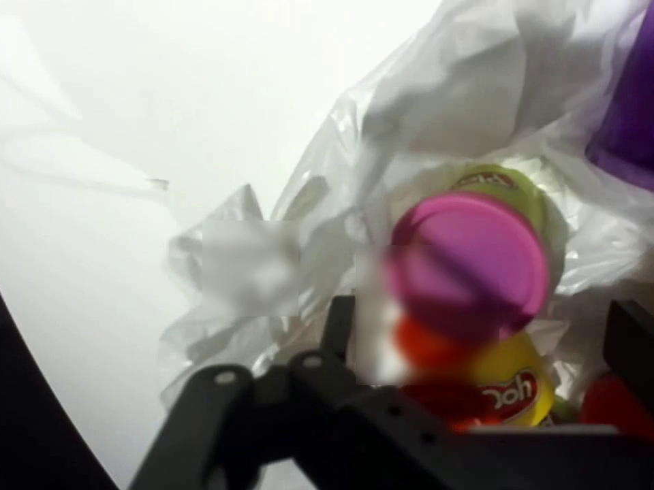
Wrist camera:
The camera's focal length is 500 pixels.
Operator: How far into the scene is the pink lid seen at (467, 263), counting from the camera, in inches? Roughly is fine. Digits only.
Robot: 6
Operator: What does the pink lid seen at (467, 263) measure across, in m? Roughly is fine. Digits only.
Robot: 0.05
